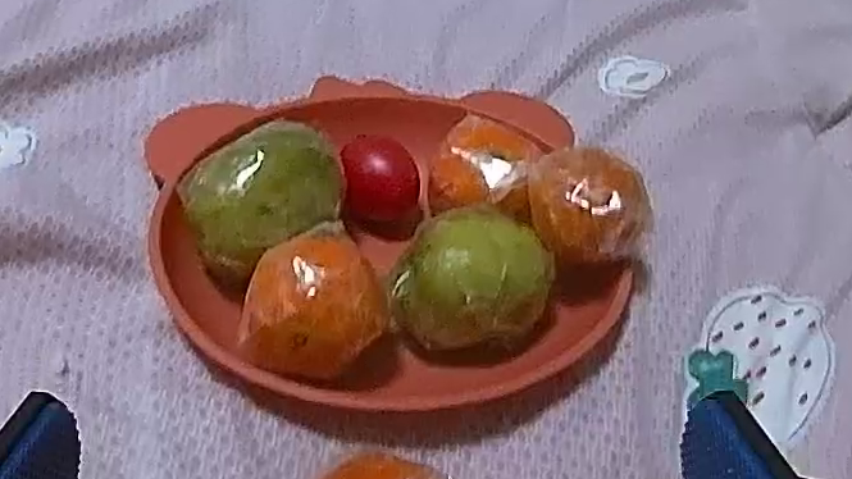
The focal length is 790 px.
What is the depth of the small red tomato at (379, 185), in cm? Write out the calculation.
True size ≈ 3.2 cm
Edge pixels: (379, 136), (379, 226)
Size in pixels = 226 − 136 = 90 px
Distance from the camera = focal length × true size ÷ size in pixels = 790 × 3.2 ÷ 90 = 28.1 cm
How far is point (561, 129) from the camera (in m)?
0.300
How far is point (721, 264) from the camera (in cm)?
27.4
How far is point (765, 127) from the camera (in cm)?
33.6
